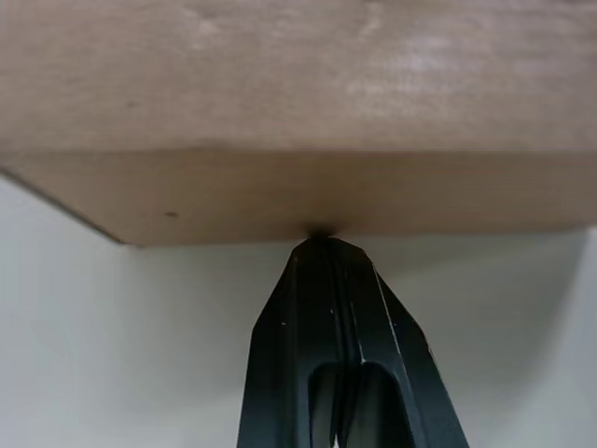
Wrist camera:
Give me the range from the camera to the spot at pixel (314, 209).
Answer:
The camera is separated from the spot at pixel (314, 209) by 0.071 m.
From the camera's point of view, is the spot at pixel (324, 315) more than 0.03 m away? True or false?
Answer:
True.
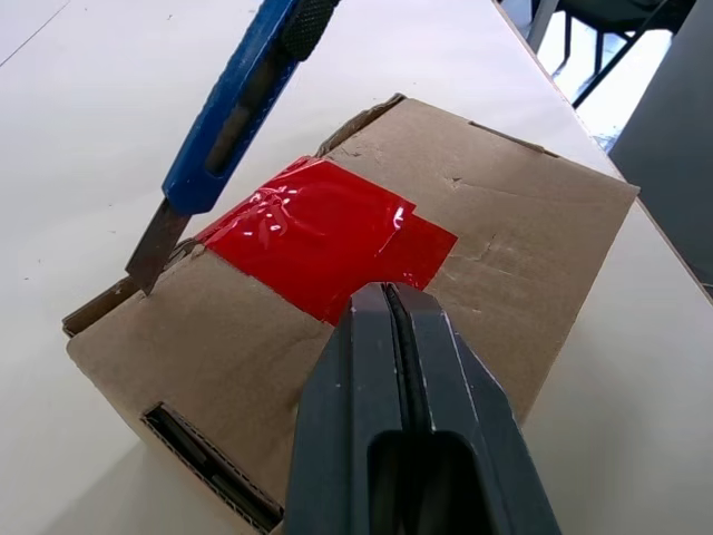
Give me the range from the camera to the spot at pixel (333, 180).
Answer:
The camera is separated from the spot at pixel (333, 180) by 0.139 m.
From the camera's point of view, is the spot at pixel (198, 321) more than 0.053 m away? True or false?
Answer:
True.
